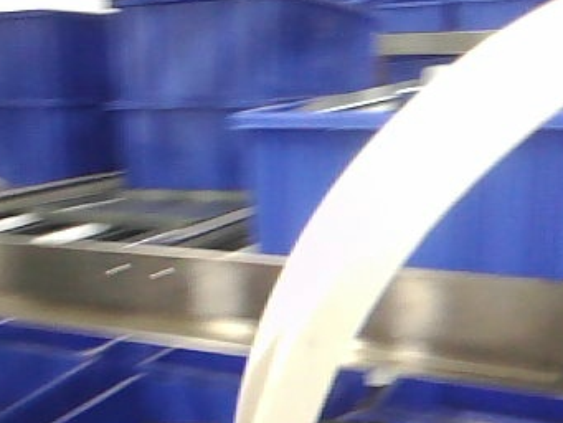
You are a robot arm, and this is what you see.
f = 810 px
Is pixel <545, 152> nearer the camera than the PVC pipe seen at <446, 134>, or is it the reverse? The PVC pipe seen at <446, 134>.
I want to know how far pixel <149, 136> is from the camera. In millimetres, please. 1401 millimetres.
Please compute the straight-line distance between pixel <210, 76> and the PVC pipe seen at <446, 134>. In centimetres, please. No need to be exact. 127 centimetres.
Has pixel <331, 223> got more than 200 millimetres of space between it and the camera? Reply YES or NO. NO.
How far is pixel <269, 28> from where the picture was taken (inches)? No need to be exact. 51 inches.
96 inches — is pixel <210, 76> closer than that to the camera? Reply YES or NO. YES.
